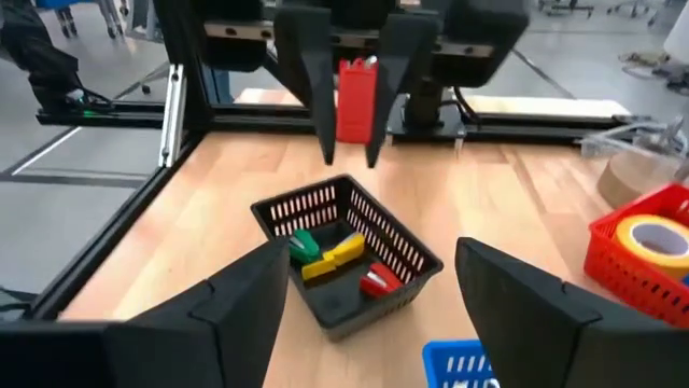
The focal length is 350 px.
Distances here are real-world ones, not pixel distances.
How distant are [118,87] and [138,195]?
9.362ft

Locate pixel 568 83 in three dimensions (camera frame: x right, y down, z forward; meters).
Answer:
(1.872, -0.913, 2.875)

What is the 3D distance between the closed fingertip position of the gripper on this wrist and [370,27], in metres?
0.13

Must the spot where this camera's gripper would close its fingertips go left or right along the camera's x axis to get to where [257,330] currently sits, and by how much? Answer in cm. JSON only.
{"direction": "left", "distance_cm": 2.9}

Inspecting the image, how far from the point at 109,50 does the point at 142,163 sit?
2387 millimetres

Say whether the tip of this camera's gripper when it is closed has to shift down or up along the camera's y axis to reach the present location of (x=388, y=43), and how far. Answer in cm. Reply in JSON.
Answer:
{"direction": "up", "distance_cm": 9.0}

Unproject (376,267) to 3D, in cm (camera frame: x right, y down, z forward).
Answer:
(3.0, 6.8, 32.2)

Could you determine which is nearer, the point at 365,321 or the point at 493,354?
the point at 493,354

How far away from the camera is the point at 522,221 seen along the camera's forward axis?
39.6 centimetres

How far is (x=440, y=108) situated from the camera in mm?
566

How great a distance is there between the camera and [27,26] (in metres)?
0.48

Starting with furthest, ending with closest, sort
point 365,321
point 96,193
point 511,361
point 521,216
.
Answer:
point 96,193 → point 521,216 → point 365,321 → point 511,361

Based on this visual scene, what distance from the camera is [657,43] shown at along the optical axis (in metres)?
3.75

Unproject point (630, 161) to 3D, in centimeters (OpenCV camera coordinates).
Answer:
(36.6, -4.2, 44.1)

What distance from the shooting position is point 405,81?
0.17 m

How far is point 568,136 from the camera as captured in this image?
20.63 inches

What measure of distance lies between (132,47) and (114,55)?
0.810 ft

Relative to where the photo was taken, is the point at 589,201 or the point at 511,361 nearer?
the point at 511,361

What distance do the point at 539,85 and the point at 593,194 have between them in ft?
9.13

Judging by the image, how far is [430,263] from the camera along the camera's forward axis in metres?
0.29

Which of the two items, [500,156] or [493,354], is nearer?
[493,354]

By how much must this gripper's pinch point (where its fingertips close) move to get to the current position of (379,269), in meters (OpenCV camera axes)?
(0.023, 0.051, 0.212)

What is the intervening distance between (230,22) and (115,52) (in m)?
4.10

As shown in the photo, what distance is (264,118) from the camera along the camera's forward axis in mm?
566

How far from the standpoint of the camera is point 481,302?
0.294 ft

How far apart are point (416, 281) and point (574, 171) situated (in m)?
0.35

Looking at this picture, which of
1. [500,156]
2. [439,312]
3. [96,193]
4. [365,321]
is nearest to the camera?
[365,321]
